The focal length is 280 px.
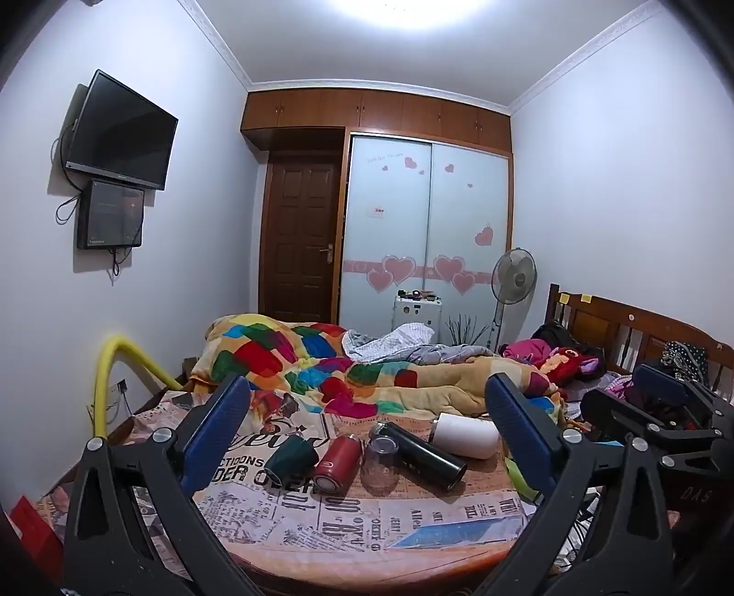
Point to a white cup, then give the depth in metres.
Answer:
(466, 436), 0.474 metres

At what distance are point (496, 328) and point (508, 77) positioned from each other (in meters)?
2.103

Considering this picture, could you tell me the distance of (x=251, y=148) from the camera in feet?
7.981

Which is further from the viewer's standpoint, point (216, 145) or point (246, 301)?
point (246, 301)

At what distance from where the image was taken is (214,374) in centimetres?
85.7

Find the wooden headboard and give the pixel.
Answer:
(633, 326)

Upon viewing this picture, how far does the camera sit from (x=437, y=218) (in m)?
2.297

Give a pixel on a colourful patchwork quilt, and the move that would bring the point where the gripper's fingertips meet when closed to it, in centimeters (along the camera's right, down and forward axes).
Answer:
(321, 362), offset (-18.4, 23.5, 97.2)

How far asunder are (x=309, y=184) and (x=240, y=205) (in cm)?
79.0

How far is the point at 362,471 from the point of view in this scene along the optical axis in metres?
0.441

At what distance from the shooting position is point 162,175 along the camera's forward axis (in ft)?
3.676

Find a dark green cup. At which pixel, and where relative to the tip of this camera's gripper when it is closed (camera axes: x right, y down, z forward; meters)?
(291, 454), offset (-0.130, 0.239, 0.288)

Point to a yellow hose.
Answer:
(102,382)

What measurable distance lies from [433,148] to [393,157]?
0.365 m

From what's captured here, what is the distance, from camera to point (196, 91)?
4.078ft

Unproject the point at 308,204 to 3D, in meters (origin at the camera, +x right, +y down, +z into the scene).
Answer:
(-0.629, -0.967, 2.847)

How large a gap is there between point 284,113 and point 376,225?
4.450ft

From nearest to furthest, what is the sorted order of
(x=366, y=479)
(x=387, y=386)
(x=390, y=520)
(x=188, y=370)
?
(x=390, y=520) < (x=366, y=479) < (x=387, y=386) < (x=188, y=370)

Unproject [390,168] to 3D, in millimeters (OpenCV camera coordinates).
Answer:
(191, -1091, 2236)

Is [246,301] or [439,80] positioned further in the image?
[246,301]

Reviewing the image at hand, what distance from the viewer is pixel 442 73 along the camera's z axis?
1.737 meters

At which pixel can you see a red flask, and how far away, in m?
[337, 463], 0.411 m

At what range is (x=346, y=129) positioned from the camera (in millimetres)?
2123
